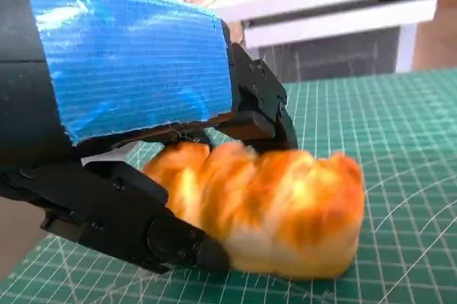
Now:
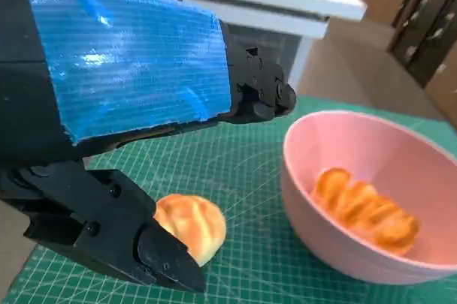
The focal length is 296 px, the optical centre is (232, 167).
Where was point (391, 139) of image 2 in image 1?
out of view
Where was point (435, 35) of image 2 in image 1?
out of view
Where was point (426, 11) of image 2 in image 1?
out of view
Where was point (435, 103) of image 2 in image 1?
out of view
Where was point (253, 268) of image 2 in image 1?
out of view
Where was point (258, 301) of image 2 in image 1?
out of view
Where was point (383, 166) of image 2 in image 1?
out of view
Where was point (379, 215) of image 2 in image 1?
out of view
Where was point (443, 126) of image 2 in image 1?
out of view
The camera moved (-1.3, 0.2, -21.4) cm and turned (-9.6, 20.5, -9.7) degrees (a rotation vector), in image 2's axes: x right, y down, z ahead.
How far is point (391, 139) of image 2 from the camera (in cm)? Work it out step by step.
Same point in image 1: out of view, so can't triangulate
Estimated depth ≈ 33.9 cm
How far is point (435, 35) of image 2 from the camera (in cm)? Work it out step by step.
Same point in image 1: out of view, so can't triangulate
Estimated depth ≈ 232.3 cm
